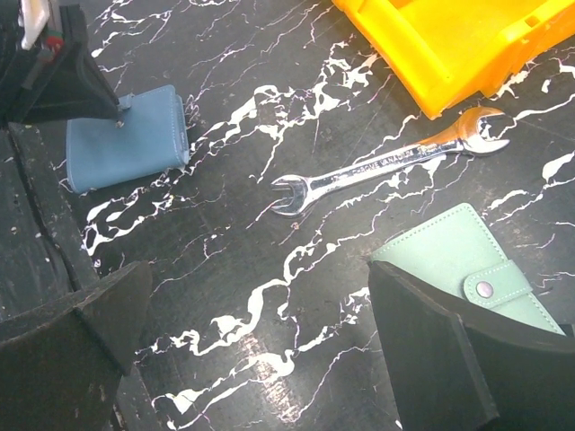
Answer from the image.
### Which way does the wrench at pixel 460,139 travel if it's shoved inward, toward the photo's middle, left or right?
Left

### If you cut the picture in two and binned the half without the green pouch at pixel 446,251, which half, left or right, did you bin?
Left

### Which side of the green pouch at pixel 446,251 is its near side to the gripper, left or right, as the camera sees it?
Left

### Working up from the photo's lower edge, would the green pouch at pixel 446,251 be met later than the wrench at pixel 460,139?
No

### Assuming x increases rightward, does the wrench at pixel 460,139 have a larger x-coordinate than the image's centre pixel?
Yes

